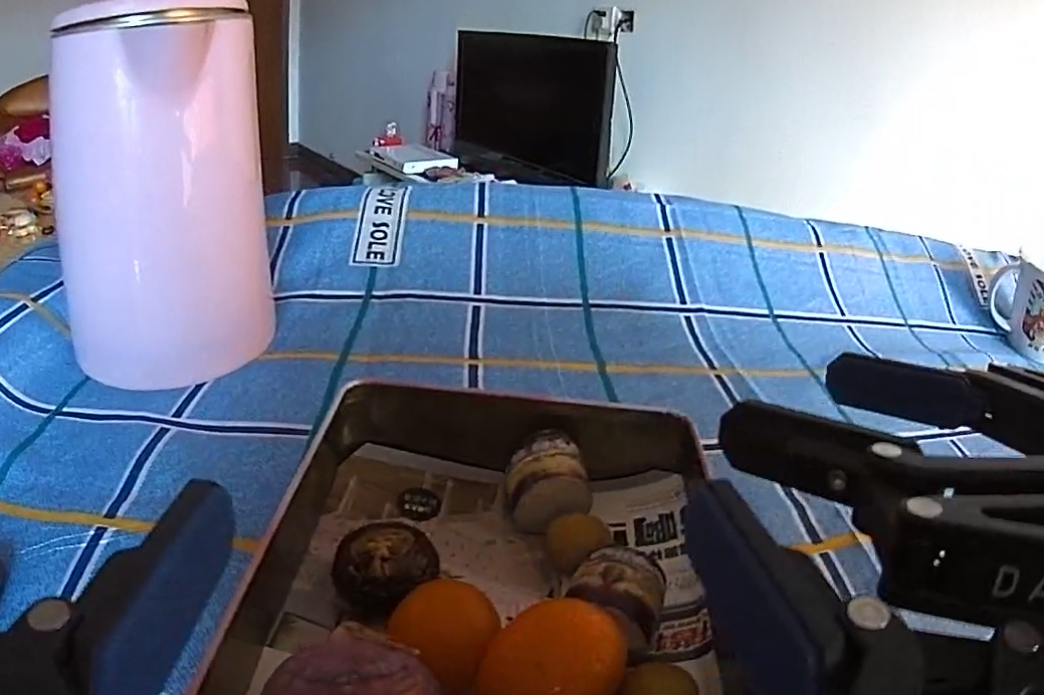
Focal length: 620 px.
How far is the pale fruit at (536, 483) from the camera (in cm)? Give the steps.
Physical span ≈ 3.5 cm
Edge pixels: (503, 500), (583, 462)
Span in pixels = √((583 - 503)² + (500 - 462)²) = 89 px
Distance from the camera = focal length × physical span / span in pixels = 620 × 3.5 / 89 = 24.4 cm
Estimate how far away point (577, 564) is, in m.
0.209
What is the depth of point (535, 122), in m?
1.890
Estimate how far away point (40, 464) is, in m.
0.251
